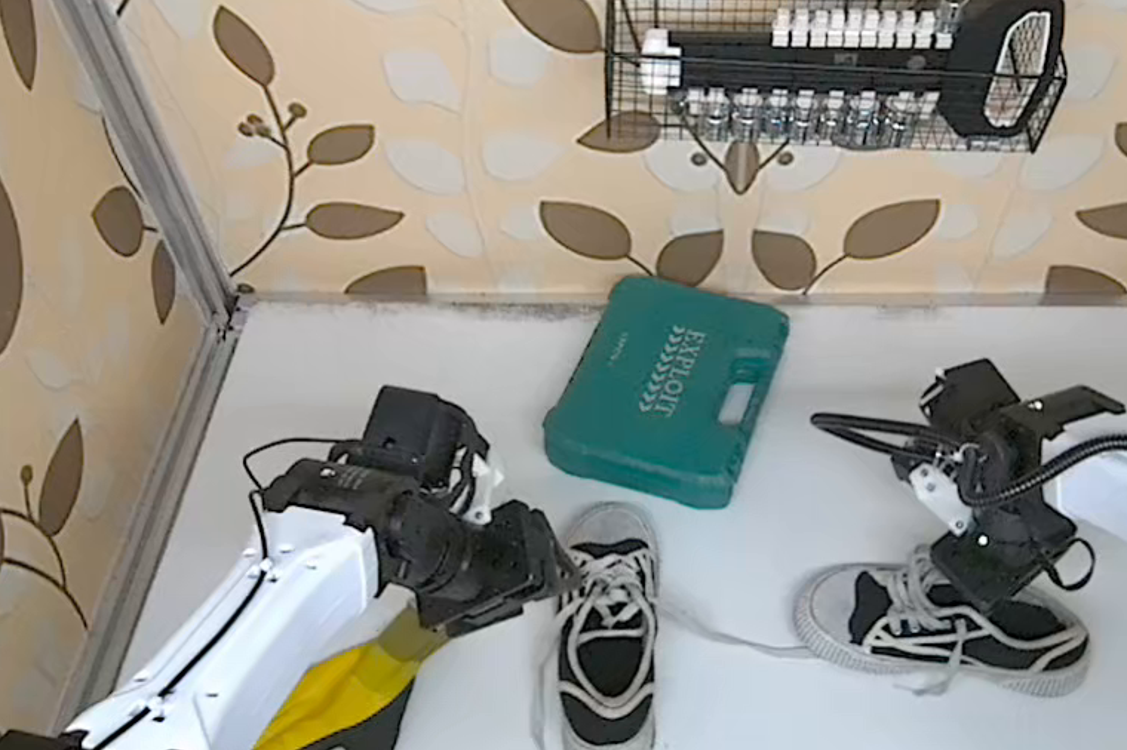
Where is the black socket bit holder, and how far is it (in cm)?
(983, 64), 85.6 cm
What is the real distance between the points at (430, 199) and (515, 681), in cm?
52.2
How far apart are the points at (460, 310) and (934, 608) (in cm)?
62.1
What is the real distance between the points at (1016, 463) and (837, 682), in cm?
30.5
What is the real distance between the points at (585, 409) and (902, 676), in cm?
39.4
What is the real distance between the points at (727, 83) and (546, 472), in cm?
41.6
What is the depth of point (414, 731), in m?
0.916
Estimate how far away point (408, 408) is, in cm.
69.8
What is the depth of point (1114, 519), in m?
0.641
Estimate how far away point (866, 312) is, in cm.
122.7
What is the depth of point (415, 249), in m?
1.204
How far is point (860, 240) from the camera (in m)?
1.204
